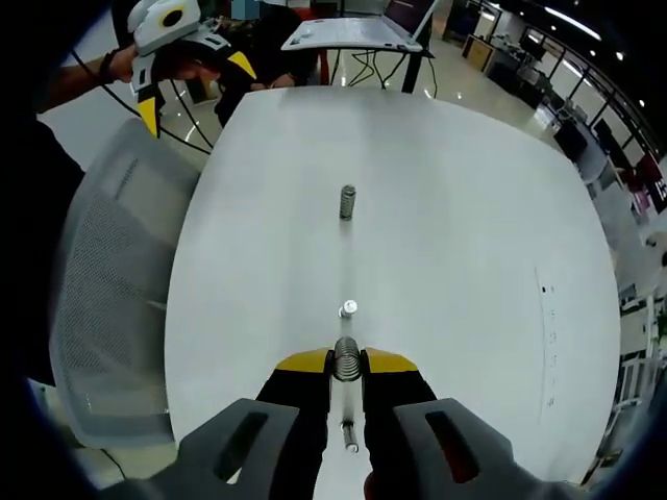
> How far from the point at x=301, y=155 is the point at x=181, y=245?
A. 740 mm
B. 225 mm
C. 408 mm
B
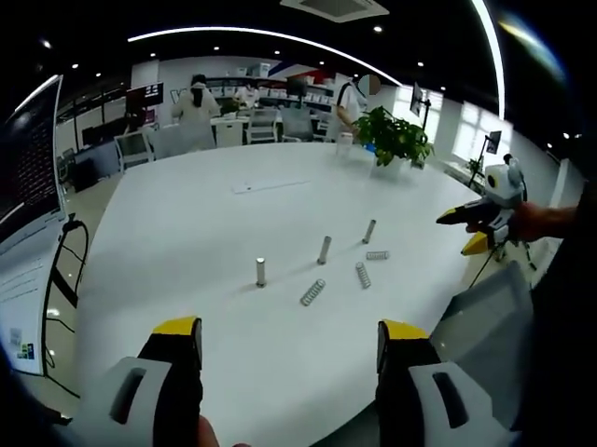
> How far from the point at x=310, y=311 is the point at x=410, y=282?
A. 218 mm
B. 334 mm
A
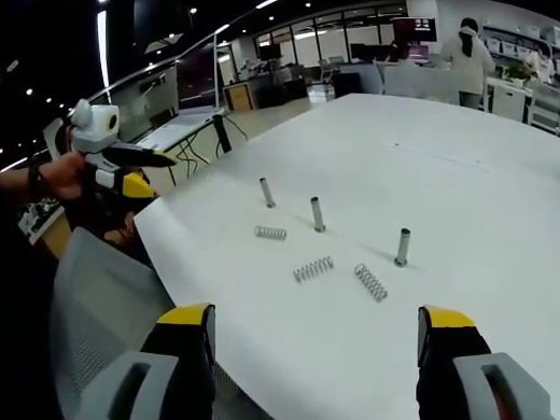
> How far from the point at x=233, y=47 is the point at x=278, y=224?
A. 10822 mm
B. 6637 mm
B
